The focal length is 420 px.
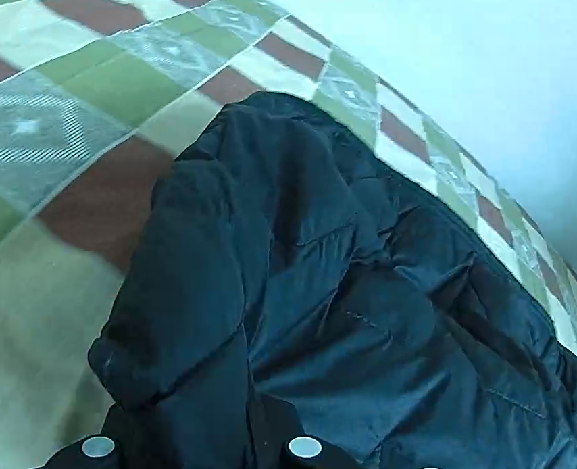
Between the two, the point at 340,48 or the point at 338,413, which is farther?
the point at 340,48

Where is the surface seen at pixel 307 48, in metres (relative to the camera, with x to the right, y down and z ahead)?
(0.041, -0.293, 0.618)

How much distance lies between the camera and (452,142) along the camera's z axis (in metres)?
0.753

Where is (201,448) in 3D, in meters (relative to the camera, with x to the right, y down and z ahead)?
(-0.018, 0.049, 0.085)

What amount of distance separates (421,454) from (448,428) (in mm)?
18

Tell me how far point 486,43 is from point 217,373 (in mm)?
854

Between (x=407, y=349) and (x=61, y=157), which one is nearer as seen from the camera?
(x=407, y=349)

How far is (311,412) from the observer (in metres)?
0.131

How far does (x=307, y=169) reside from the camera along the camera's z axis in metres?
0.197

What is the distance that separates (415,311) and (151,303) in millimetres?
129

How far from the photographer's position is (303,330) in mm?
155

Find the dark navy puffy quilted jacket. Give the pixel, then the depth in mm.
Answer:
(346,289), 180 mm

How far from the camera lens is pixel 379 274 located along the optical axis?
0.202 meters

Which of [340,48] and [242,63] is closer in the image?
[242,63]

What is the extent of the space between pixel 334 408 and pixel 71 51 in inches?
12.34

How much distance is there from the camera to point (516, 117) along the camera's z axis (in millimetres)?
767

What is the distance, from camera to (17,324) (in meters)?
0.128

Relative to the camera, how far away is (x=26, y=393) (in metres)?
0.114
